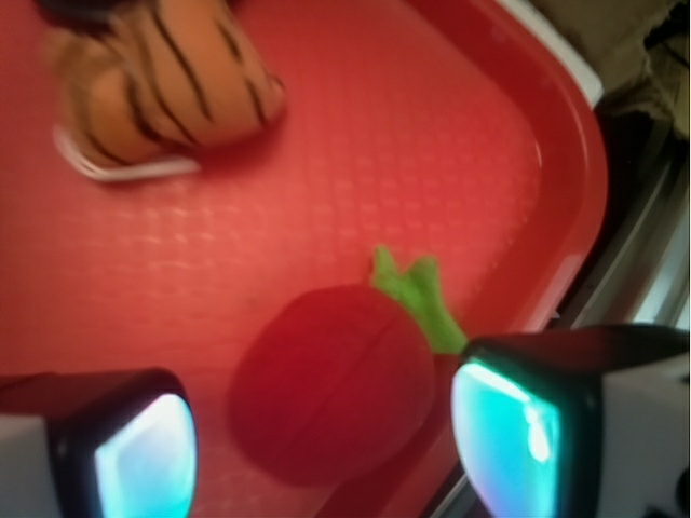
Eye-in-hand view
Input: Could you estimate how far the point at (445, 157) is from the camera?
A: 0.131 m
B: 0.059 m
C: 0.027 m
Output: A
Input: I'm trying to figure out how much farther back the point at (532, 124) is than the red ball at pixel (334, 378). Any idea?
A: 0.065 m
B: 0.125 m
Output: A
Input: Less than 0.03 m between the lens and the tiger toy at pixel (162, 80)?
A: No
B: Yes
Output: A
